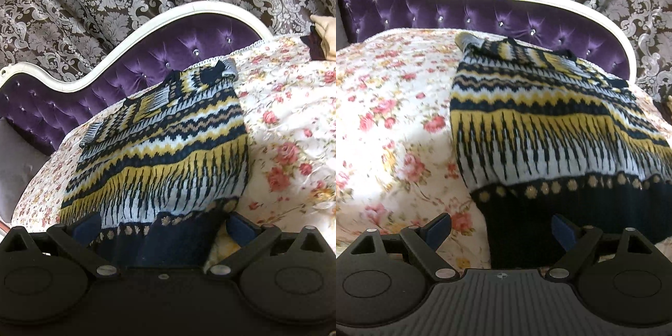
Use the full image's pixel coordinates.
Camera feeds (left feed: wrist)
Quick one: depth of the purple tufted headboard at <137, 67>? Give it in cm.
Roughly 52.4 centimeters from the viewpoint.
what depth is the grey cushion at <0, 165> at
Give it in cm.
Estimated at 56.2 centimeters.
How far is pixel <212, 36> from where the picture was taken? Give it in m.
0.411 meters.
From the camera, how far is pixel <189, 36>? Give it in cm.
I'd estimate 42.8 centimeters.
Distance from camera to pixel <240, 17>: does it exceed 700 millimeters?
no
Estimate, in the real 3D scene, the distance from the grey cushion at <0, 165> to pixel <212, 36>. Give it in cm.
About 88.2 centimeters, straight-line.
